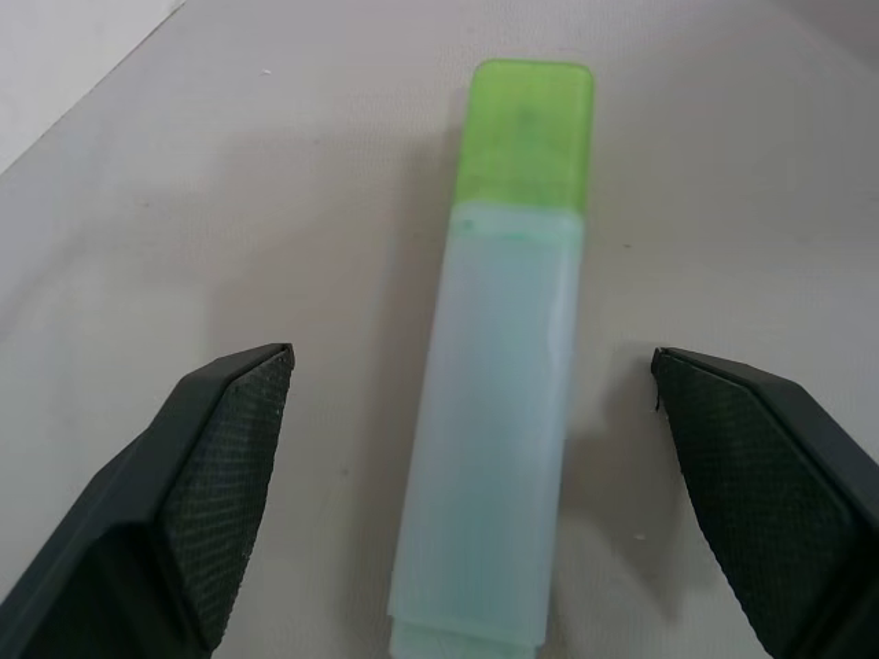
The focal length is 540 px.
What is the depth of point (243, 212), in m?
0.122
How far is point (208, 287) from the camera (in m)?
0.117
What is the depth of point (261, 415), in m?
0.085
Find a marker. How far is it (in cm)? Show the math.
Position in the image: (501, 413)
Edges: (428, 355), (569, 369)
Size in pixels = sqrt((569 - 428)^2 + (369 - 355)^2) = 142 px
Actual size ≈ 2.3 cm
Distance = focal length * actual size / size in pixels = 540 * 2.3 / 142 = 8.7 cm
